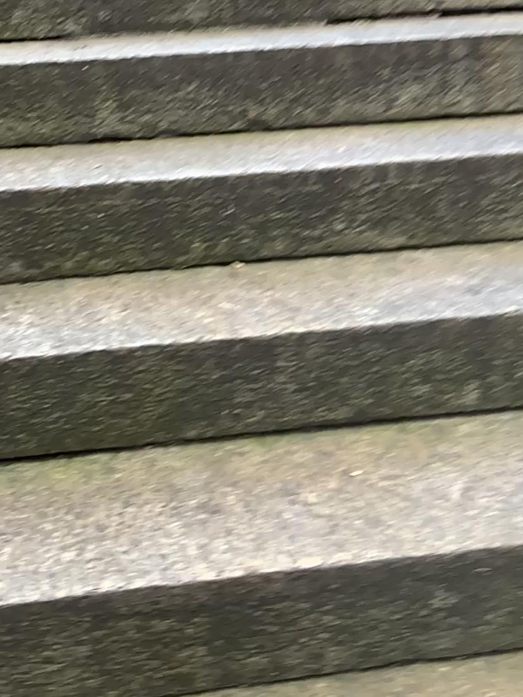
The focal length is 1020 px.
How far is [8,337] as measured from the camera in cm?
147

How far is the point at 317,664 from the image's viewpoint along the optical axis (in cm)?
131

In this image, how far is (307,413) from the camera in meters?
1.54

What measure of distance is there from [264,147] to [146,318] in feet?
1.47

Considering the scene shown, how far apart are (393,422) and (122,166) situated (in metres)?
0.63

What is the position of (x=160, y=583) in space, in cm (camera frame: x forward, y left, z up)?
(123, 12, -28)

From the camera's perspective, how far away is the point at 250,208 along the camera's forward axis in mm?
1726

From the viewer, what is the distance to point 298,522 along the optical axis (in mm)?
1328

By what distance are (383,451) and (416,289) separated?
0.27 metres

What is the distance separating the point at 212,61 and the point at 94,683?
1170mm

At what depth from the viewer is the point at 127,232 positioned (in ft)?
5.59

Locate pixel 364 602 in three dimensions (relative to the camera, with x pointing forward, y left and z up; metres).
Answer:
(1.29, -0.13, -0.31)

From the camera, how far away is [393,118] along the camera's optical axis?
6.47 ft

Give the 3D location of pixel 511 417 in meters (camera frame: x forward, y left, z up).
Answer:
(1.56, -0.38, -0.10)

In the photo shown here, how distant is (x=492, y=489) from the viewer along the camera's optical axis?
54.2 inches

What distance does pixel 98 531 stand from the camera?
4.34ft
